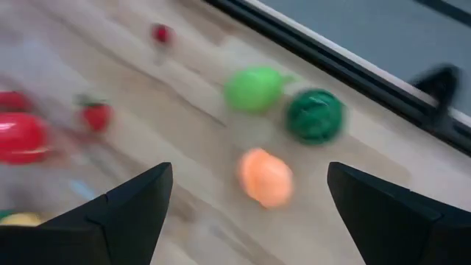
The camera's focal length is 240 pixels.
forward distance from the jaw tips along the tool axis to the green fruit at (314,114)	12.8cm
fingertips to the peach-coloured ball at (266,174)	13.5cm
the green fruit at (314,114) side relative to gripper (left/right)	right
